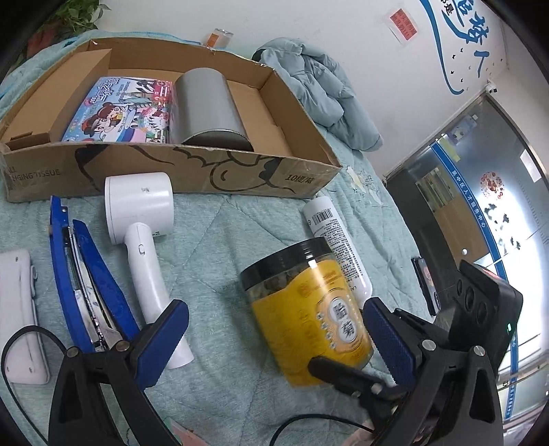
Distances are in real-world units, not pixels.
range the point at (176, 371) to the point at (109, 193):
14.6 cm
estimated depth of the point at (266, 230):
25.0 cm
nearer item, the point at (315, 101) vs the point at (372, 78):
the point at (315, 101)
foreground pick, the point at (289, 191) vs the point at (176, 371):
the point at (176, 371)
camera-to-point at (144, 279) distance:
13.2 cm
